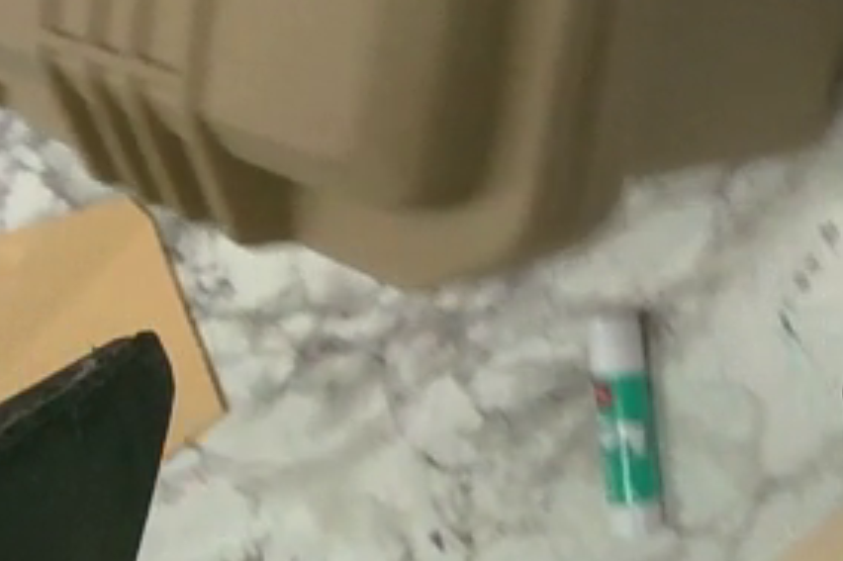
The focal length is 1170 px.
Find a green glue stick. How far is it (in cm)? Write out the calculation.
Pixel: (621, 384)
Edge pixels: (615, 317), (639, 535)
Size in the image = √((639 - 615)² + (535 - 317)²) = 219 px
Actual size ≈ 8.0 cm
Depth = focal length · actual size / size in the image = 1170 · 8.0 / 219 = 42.7 cm
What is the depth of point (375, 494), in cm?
52.5
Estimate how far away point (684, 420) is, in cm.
42.7
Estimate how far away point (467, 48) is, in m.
0.213
